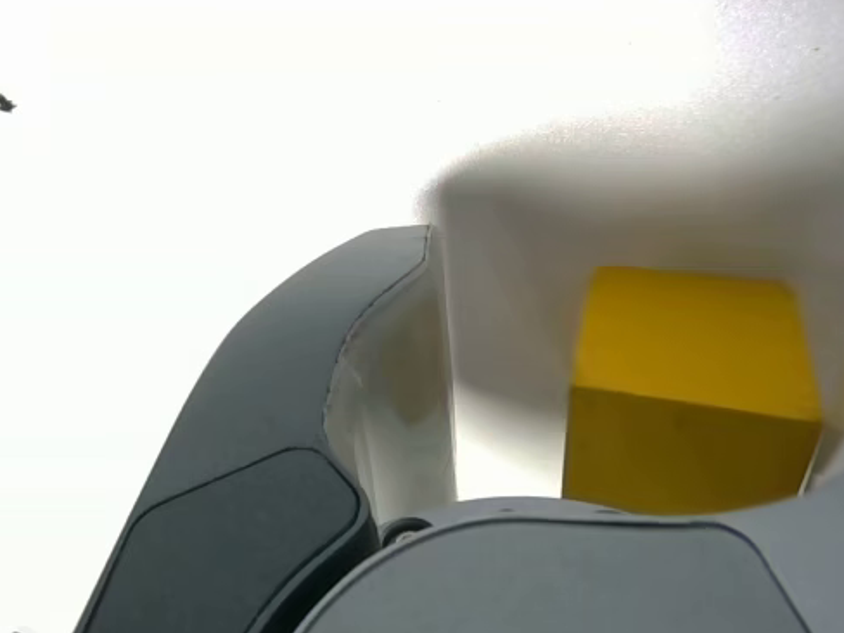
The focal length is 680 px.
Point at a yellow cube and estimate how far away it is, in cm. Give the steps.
Location: (689, 400)
Opposite edges: (571, 385), (821, 406)
Apparent size = √((821 - 571)² + (406 - 385)²) = 251 px
Real size ≈ 4.0 cm
Depth = focal length · real size / apparent size = 680 · 4.0 / 251 = 10.8 cm
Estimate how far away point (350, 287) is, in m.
0.10
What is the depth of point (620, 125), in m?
0.13
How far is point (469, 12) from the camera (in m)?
0.13
